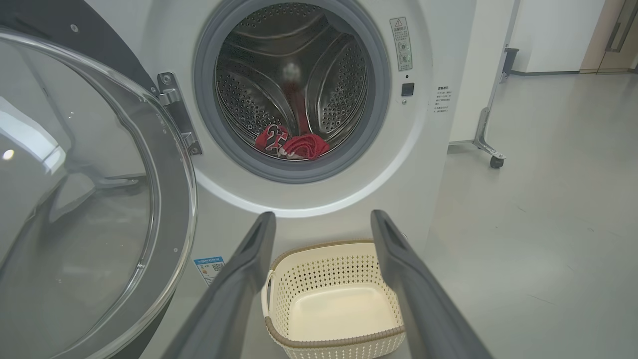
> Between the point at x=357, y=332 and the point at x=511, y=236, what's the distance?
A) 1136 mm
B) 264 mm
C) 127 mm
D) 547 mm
D
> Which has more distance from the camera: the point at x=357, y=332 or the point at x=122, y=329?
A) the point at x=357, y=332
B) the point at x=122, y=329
A
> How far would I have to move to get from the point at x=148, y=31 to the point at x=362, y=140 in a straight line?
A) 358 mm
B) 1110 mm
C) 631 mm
A
